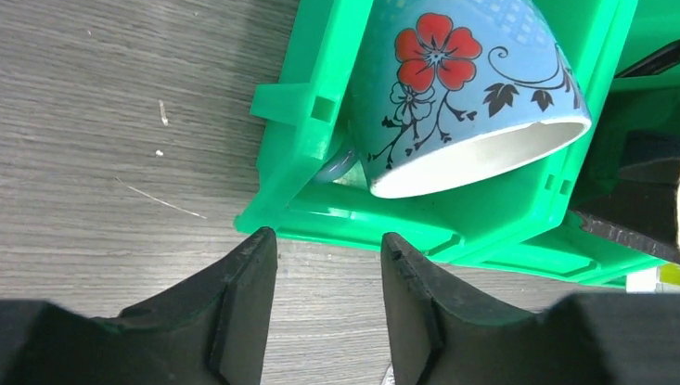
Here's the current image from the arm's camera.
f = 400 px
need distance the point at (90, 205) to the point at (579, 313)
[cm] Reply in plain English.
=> The distance separating the point at (90, 205) and the point at (579, 313) is roughly 18.6 centimetres.
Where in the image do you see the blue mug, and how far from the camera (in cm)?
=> (461, 75), 12.0 centimetres
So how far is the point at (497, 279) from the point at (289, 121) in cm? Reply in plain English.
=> The estimated distance from the point at (289, 121) to the point at (497, 279) is 22.3 centimetres.
